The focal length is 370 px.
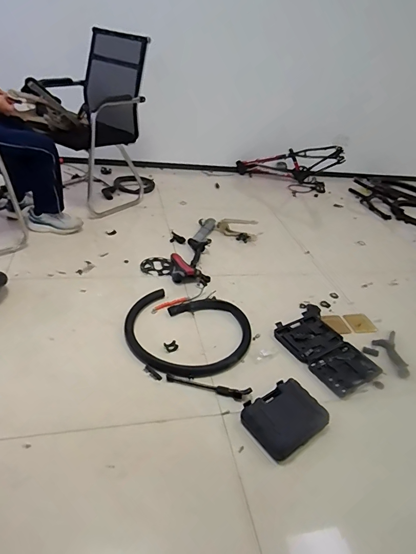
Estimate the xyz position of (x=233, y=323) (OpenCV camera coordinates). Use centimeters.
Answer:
(10.7, 19.4, 155.2)

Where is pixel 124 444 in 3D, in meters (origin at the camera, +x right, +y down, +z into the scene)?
(-0.246, 0.491, 1.098)

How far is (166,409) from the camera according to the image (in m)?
1.206

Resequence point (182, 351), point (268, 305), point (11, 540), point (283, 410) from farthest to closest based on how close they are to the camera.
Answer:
point (268, 305) > point (182, 351) > point (283, 410) > point (11, 540)

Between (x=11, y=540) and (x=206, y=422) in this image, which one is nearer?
(x=11, y=540)

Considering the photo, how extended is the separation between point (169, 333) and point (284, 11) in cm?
223.0

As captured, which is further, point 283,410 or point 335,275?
point 335,275

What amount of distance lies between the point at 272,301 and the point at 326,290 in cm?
31.5

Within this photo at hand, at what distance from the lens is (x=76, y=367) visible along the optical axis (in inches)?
51.20

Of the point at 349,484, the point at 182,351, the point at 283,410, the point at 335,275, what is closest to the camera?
the point at 349,484

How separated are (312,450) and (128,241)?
137.6cm

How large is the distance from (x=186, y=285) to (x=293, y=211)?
52.53 inches

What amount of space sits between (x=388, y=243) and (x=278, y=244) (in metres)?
0.734

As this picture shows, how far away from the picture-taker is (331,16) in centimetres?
237.5

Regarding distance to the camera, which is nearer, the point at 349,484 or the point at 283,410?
the point at 349,484

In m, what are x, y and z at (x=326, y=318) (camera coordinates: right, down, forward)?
(0.537, 0.187, 1.695)

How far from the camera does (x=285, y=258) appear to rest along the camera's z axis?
2061mm

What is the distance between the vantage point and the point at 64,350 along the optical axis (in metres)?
1.351

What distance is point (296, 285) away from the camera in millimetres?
1850

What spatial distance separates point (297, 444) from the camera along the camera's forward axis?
1110 mm

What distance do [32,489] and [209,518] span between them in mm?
491

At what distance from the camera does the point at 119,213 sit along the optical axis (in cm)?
231.6

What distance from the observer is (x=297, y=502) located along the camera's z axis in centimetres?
100.8
